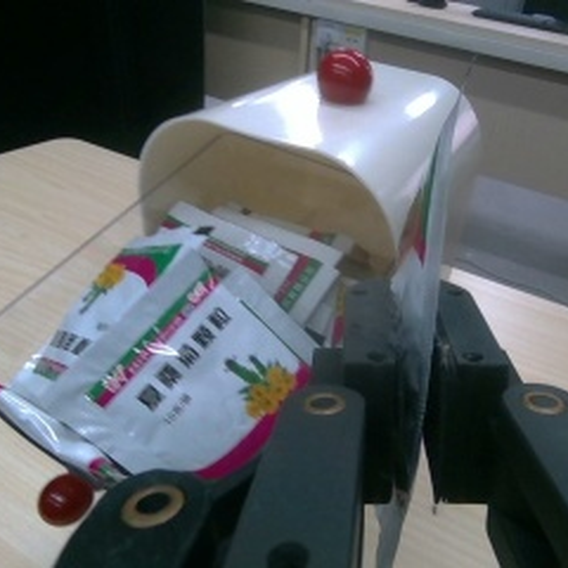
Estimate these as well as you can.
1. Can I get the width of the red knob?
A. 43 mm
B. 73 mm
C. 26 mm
C
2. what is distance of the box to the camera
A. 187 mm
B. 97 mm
A
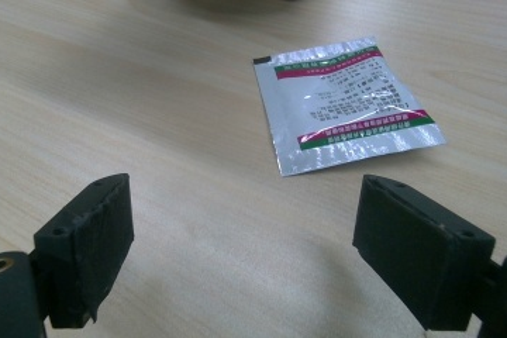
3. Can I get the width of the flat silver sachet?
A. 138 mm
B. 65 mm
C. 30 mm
B
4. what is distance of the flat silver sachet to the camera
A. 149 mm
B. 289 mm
A
